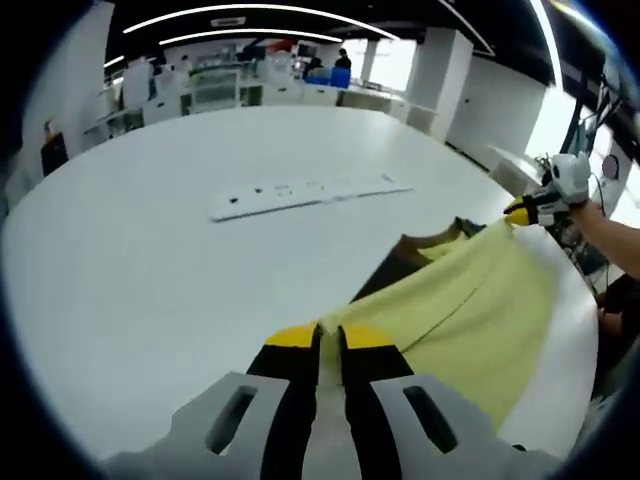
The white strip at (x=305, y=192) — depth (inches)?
10.3 inches
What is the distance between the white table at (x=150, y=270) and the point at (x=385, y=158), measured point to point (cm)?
42.0 centimeters
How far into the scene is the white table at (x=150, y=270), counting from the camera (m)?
0.143 meters
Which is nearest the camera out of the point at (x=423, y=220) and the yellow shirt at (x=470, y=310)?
The yellow shirt at (x=470, y=310)
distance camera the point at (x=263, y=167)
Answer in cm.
29.3 centimeters
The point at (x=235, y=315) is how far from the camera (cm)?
13.8 centimeters
